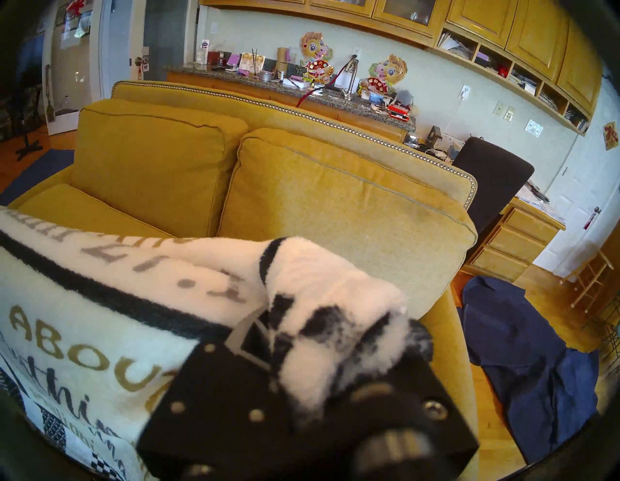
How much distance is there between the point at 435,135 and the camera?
1649mm

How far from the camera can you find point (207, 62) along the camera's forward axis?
1.703m

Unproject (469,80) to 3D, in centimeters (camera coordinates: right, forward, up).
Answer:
(123.9, 150.9, 118.8)

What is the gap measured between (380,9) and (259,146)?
4.839 ft

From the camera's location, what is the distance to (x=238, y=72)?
1538mm

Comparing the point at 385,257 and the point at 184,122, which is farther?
the point at 184,122

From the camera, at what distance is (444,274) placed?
0.563 meters

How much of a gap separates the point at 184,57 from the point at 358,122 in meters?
1.762

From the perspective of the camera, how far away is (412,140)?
1405mm

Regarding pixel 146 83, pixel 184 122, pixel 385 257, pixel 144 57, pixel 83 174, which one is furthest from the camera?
pixel 144 57

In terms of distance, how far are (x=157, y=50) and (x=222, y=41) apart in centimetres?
56.9

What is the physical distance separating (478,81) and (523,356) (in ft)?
6.478

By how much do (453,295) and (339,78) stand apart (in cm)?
187.1

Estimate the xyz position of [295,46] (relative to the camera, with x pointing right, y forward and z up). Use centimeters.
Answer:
(-7.9, 170.9, 153.0)

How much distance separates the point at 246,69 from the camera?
1529 millimetres

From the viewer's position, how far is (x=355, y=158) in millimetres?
605

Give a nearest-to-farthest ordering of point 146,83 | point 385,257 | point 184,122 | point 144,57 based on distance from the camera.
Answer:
1. point 385,257
2. point 184,122
3. point 146,83
4. point 144,57

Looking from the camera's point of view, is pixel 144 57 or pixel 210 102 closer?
pixel 210 102

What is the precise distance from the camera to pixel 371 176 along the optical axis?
56.4 centimetres

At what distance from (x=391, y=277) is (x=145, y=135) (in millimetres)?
743

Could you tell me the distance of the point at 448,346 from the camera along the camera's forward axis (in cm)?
53.3

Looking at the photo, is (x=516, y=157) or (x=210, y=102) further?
(x=516, y=157)

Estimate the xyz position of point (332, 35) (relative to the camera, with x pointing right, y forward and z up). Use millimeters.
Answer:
(204, 1604, 1557)
